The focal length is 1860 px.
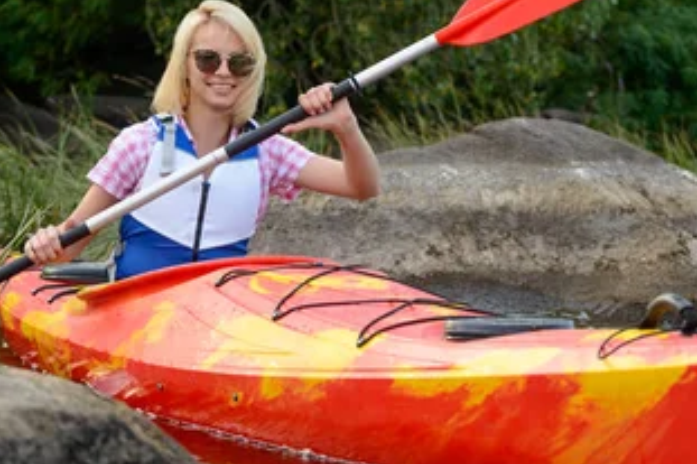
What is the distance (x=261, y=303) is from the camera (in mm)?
4550

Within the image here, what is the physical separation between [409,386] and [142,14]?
9810mm

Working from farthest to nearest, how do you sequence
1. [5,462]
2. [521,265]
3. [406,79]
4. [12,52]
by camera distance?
[12,52] → [406,79] → [521,265] → [5,462]

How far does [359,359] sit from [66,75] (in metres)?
10.2

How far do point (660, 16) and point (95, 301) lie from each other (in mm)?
11041

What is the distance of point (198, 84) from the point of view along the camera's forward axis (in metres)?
4.92

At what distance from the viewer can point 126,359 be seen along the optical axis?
4803 millimetres

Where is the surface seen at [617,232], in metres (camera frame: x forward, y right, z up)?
(6.93, 1.00, 0.00)

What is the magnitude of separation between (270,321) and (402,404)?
57cm

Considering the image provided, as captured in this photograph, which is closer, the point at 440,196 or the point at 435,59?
the point at 440,196

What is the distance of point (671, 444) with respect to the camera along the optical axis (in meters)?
3.47

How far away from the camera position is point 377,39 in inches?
453

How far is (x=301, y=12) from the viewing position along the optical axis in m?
11.9

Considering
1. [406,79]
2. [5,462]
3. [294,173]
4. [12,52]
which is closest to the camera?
[5,462]

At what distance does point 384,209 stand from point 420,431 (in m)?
3.06

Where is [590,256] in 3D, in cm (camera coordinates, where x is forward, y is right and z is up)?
(686, 89, -9)

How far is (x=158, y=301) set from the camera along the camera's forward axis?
4.81 m

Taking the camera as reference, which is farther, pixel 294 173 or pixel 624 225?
pixel 624 225

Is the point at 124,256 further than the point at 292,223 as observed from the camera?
No

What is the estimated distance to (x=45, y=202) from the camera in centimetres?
667

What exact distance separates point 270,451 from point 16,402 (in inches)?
61.3

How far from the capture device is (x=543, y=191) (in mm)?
7090

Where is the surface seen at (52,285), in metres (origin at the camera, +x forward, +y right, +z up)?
(5.43, -0.86, -0.16)
